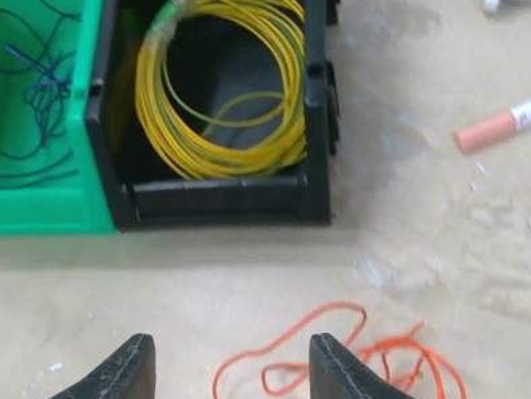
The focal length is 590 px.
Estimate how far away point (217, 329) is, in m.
0.330
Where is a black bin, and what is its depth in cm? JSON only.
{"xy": [220, 64], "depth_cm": 37.6}
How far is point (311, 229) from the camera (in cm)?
33.2
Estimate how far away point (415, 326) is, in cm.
30.3
